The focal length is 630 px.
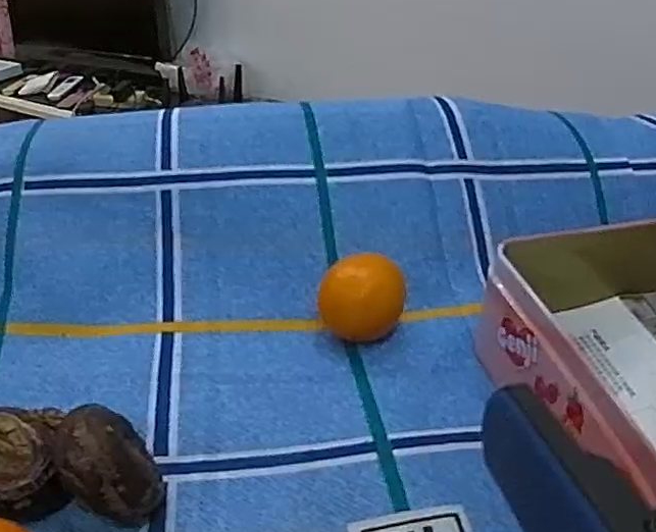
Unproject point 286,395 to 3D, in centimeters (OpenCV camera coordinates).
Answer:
(-1.5, 5.0, 23.6)

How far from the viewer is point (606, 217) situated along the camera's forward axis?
323 millimetres

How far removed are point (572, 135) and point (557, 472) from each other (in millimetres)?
296

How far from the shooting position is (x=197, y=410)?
228mm

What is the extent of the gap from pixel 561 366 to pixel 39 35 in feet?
6.898

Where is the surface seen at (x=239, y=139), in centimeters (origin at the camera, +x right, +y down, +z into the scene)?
(-4.6, -6.6, 31.9)

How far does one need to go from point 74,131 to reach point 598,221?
0.957 ft

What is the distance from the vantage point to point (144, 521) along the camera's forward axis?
0.597 ft

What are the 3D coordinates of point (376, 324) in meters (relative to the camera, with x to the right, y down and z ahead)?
(0.021, 0.024, 0.260)

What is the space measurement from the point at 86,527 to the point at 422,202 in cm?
21.8

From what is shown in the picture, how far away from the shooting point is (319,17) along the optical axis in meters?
1.461

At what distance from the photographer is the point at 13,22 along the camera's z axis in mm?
1864

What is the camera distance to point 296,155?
317mm

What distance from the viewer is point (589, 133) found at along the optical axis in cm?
34.3

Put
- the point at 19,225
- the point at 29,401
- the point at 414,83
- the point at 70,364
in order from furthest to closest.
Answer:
1. the point at 414,83
2. the point at 19,225
3. the point at 70,364
4. the point at 29,401

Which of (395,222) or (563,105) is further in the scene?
(563,105)

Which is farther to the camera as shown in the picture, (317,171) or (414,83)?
(414,83)

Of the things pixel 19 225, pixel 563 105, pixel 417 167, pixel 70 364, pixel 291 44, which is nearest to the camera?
pixel 70 364

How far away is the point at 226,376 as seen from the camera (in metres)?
0.245

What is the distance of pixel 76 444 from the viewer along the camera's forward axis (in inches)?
6.67

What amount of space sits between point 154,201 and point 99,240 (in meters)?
0.034

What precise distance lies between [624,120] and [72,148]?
0.333 m
